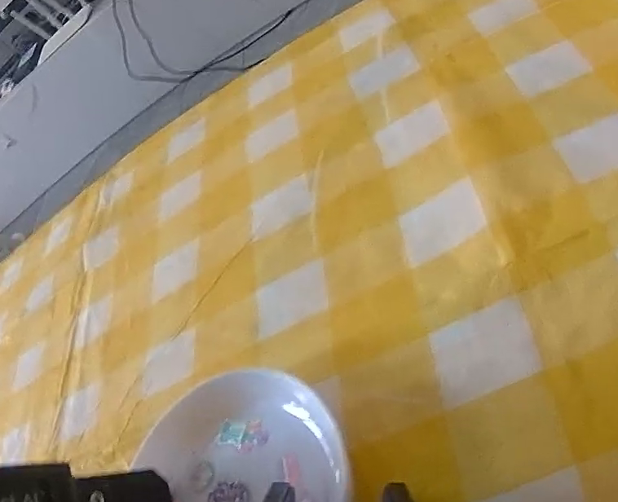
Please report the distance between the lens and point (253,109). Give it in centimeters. 33.9 cm
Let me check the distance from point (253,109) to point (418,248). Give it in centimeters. 16.8 cm
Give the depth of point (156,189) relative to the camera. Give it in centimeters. 35.1 cm
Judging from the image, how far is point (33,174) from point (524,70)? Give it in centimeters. 174.2 cm
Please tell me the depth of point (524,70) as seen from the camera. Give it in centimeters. 23.2 cm
